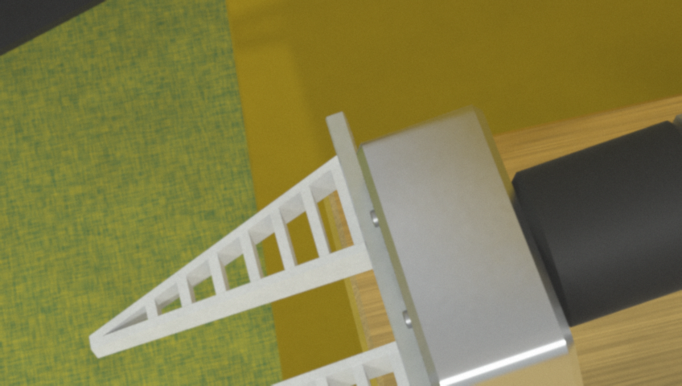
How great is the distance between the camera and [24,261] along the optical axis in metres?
1.527

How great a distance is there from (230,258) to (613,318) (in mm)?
154

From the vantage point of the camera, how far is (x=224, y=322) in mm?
1495

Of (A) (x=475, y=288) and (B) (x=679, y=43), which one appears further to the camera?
(B) (x=679, y=43)

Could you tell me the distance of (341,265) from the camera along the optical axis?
0.428 m

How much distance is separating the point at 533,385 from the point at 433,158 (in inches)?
2.75

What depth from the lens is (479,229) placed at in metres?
0.400

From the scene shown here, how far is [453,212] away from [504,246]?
0.018 m

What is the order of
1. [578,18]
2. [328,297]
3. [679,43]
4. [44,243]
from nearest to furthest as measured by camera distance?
1. [578,18]
2. [679,43]
3. [328,297]
4. [44,243]

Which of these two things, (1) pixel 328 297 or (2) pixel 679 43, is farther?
(1) pixel 328 297

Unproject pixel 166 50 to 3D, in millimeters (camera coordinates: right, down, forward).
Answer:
(-190, -156, 1635)

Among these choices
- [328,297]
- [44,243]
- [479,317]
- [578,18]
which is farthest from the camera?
[44,243]

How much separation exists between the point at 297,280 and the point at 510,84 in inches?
20.77

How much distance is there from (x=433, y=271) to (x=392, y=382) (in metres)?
0.128

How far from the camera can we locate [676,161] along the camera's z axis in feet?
1.303

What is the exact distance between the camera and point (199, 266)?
437mm

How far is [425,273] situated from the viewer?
0.396m

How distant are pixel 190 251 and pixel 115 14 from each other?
0.989ft

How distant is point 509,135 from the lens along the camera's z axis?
55.7 centimetres

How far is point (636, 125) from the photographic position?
558mm

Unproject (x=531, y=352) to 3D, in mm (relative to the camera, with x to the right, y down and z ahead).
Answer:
(48, 40, 378)

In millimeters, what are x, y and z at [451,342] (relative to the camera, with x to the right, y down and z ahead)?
(28, 38, 383)

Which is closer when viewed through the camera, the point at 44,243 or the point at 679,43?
the point at 679,43
